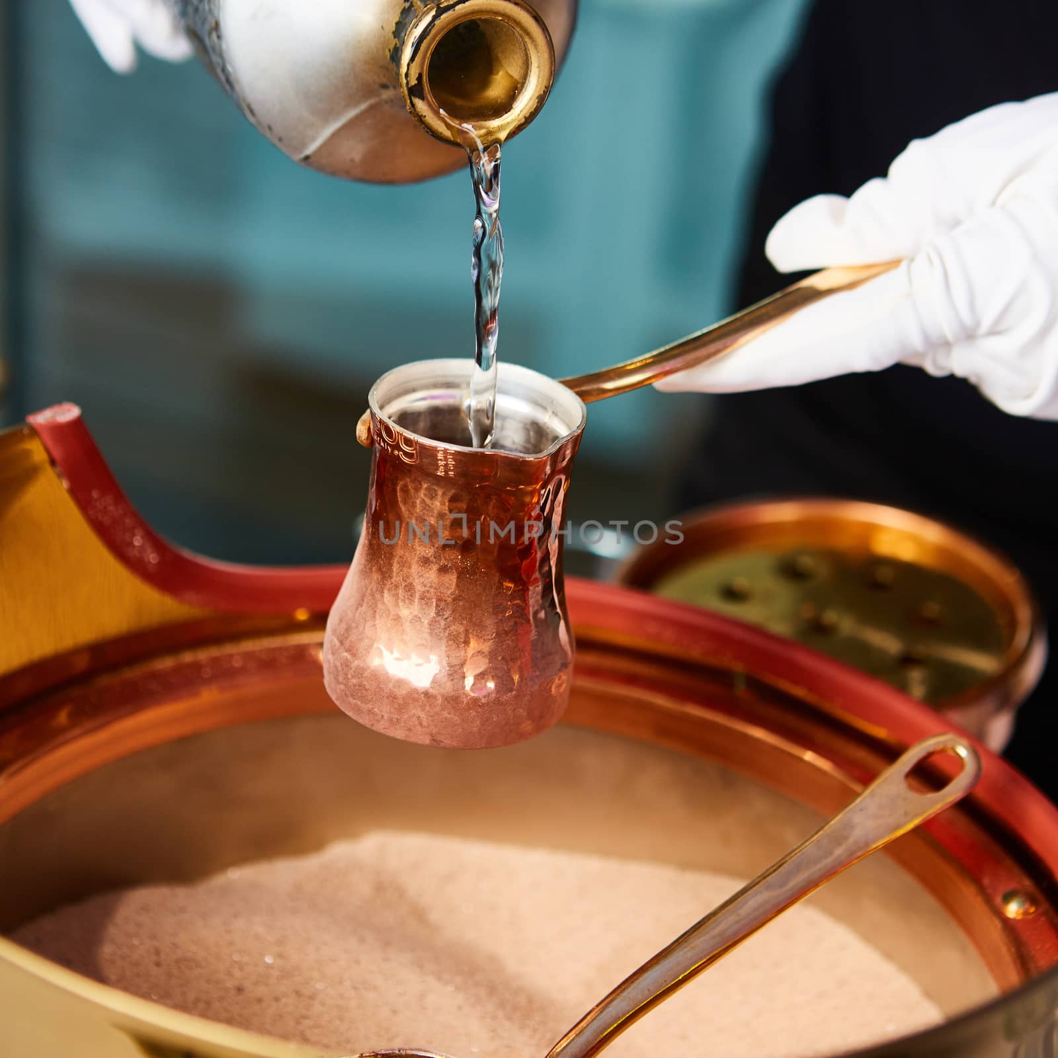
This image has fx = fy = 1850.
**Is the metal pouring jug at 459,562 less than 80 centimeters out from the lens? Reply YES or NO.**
YES

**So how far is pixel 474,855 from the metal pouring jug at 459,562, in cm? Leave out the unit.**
13.6

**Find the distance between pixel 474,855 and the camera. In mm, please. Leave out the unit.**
545

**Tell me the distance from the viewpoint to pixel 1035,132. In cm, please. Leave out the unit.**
52.2

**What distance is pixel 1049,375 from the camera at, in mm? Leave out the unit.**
530

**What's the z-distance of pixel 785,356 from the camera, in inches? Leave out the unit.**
20.3

